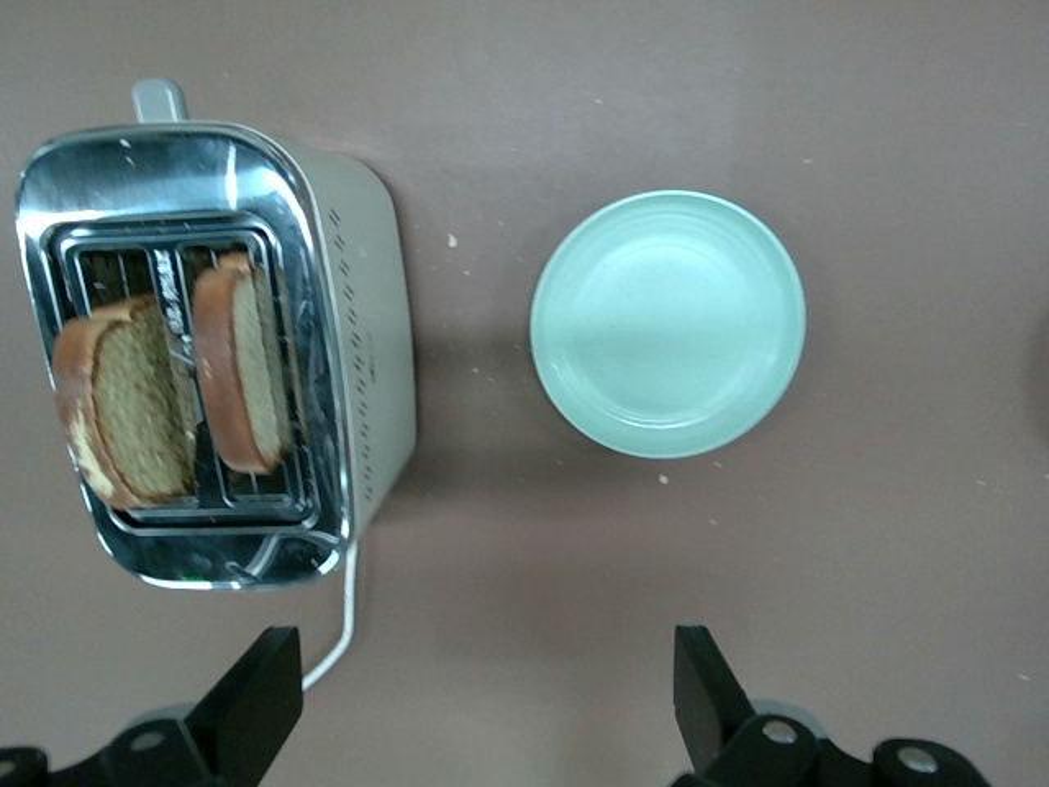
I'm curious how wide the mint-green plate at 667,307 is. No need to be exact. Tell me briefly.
I'd estimate 200 mm.
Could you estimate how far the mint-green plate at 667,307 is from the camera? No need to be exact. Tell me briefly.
It's roughly 482 mm from the lens.
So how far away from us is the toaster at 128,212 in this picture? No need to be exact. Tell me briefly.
304 mm, roughly.
